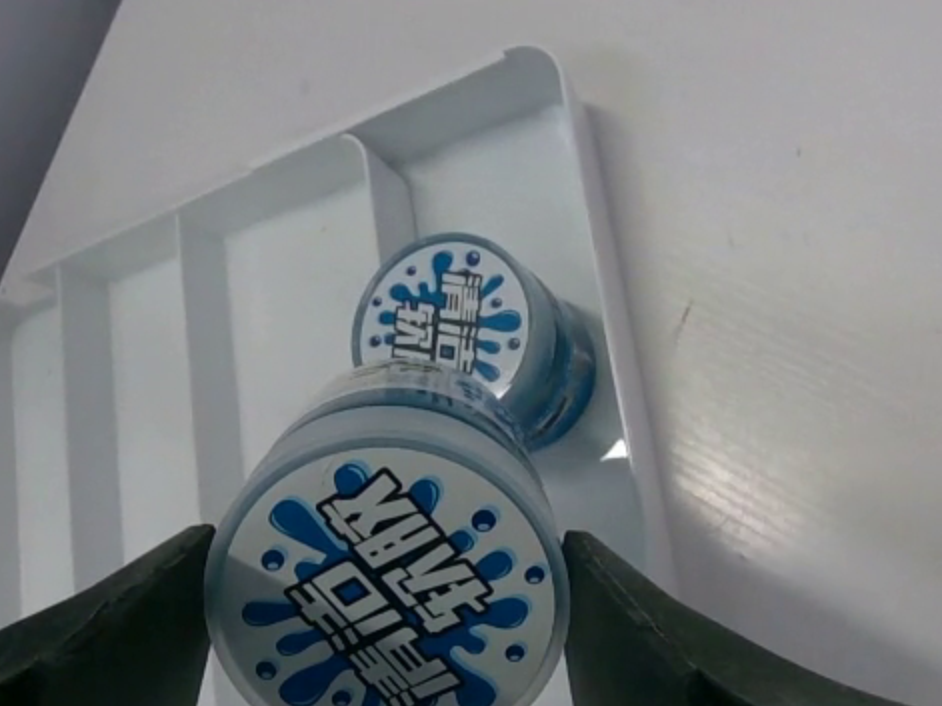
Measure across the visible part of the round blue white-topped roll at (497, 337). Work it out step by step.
Real span ~ 8.7 cm
Endpoints: (375, 278), (592, 384)
Span in the image = sqrt((592 - 375)**2 + (384 - 278)**2) = 242 px
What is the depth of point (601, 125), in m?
0.305
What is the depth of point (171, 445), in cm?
38.3
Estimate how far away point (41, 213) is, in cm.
45.2
